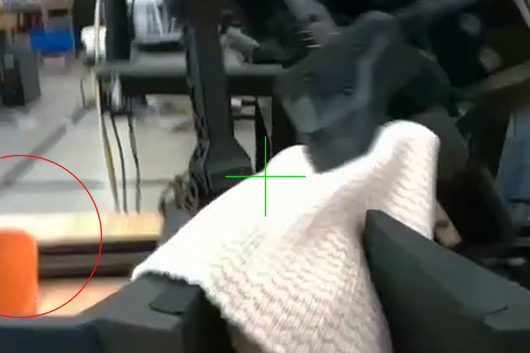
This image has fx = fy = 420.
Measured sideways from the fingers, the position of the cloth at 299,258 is 3 millimetres to the left.
